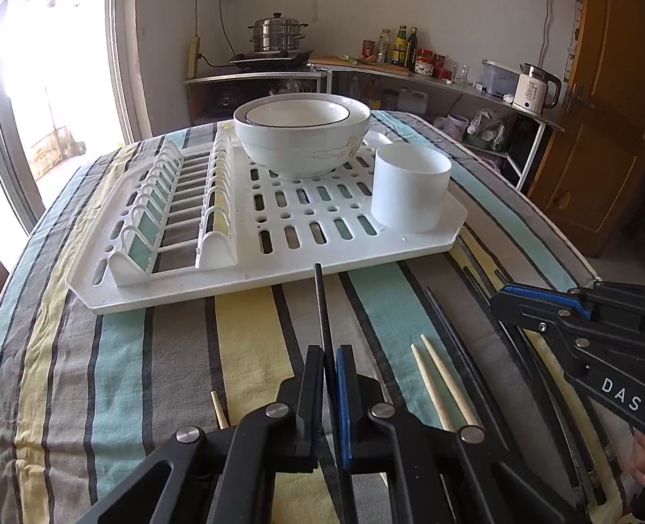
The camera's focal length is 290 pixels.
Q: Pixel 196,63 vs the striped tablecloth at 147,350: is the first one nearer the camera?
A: nope
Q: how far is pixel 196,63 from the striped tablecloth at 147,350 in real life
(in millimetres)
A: around 1528 mm
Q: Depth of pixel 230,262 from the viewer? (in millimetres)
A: around 214 mm
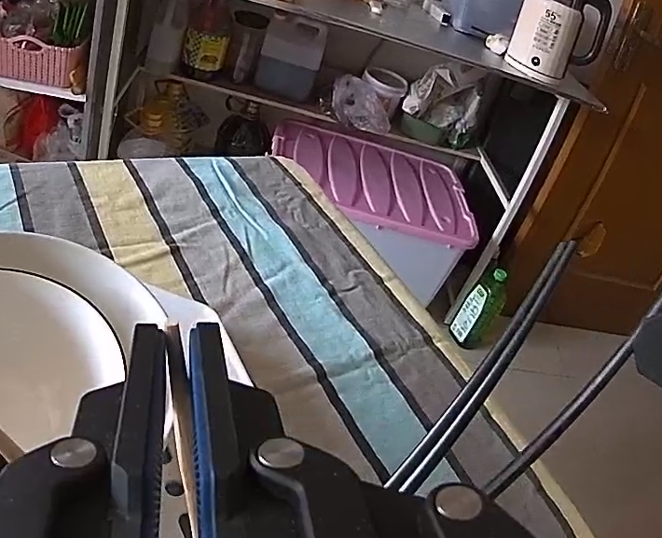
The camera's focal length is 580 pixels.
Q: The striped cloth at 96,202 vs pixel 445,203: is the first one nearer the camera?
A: yep
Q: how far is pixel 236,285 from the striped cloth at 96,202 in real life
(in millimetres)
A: around 131 mm
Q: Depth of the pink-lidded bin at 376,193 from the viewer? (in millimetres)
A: around 1370 mm
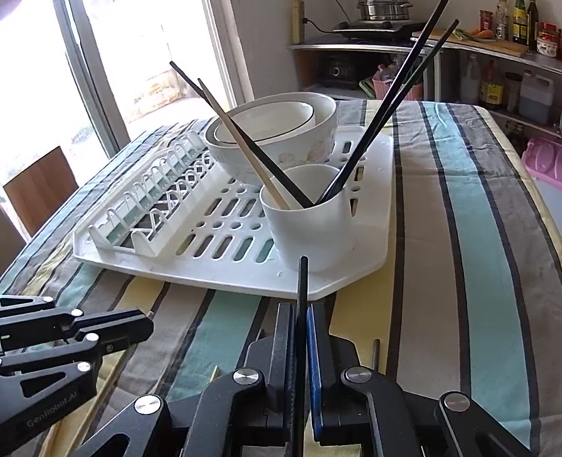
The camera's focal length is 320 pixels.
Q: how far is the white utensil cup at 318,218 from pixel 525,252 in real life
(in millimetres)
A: around 196 mm
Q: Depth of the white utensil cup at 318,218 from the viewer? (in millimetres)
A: around 218 mm
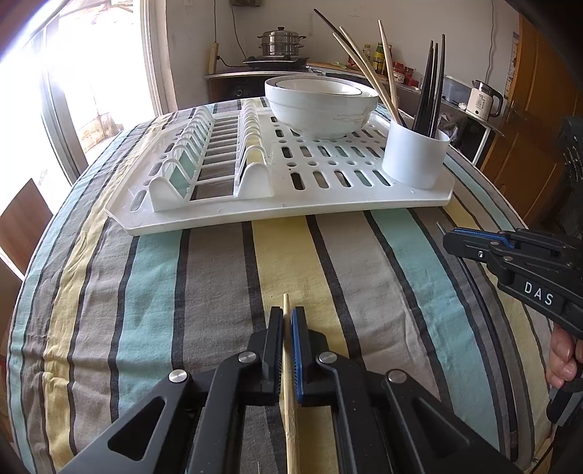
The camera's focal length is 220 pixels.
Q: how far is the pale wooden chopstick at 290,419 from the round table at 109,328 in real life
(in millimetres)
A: around 135 mm
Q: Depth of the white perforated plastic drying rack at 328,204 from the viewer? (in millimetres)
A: around 169 mm
